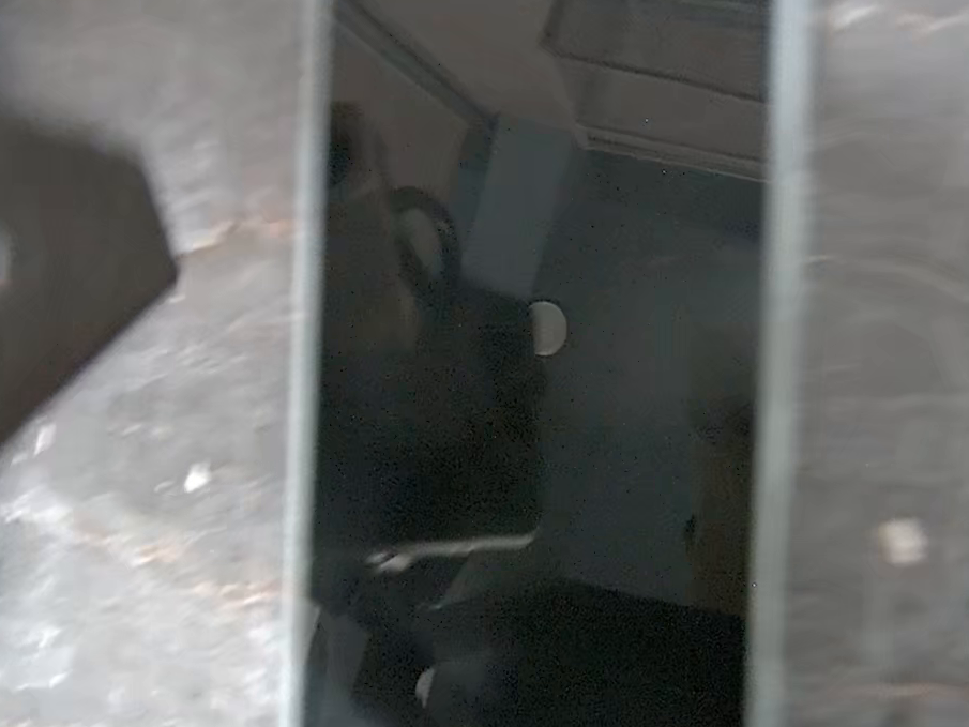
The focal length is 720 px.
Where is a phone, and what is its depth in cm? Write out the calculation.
Pixel: (556, 103)
Endpoints: (295, 365), (792, 383)
Apparent span = sqrt((792 - 295)**2 + (383 - 365)**2) = 497 px
Actual span ~ 8.3 cm
Depth = focal length * actual span / apparent span = 720 * 8.3 / 497 = 12.0 cm
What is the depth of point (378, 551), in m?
0.123
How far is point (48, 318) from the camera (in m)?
0.066
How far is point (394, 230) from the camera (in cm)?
12.3
